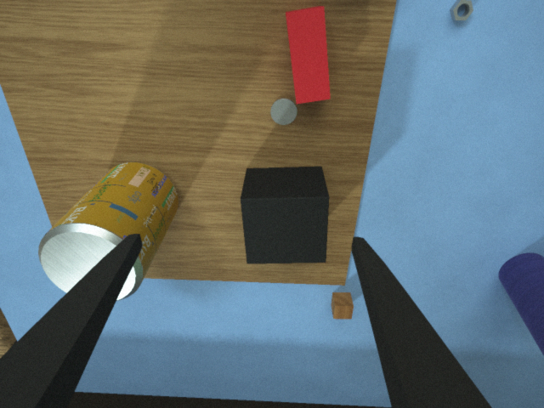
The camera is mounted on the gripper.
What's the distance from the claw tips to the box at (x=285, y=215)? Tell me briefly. approx 15.1 cm
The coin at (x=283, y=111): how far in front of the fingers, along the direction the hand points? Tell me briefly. Something like 18.8 cm.
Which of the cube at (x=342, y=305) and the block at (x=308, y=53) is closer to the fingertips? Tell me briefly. It's the block.
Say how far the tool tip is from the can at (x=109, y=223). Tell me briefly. The fingertips are 15.1 cm from the can at (x=109, y=223).
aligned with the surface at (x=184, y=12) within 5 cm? no
